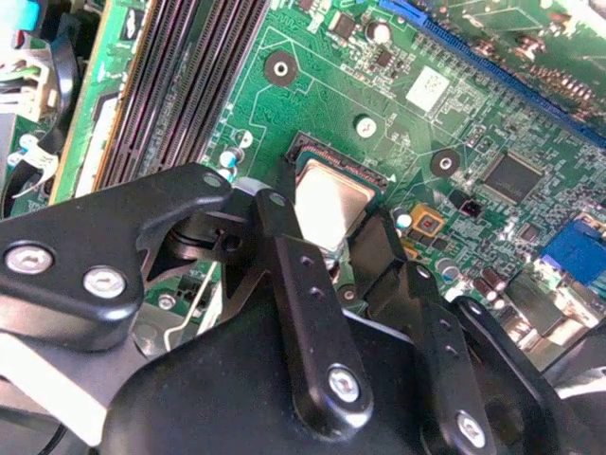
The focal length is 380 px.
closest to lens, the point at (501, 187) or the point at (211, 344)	the point at (211, 344)
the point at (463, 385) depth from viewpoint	8 centimetres
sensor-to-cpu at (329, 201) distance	15 centimetres
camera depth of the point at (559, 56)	9 centimetres
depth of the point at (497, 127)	15 centimetres
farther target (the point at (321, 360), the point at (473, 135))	the point at (473, 135)
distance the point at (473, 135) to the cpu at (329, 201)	6 centimetres
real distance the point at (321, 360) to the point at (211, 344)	2 centimetres
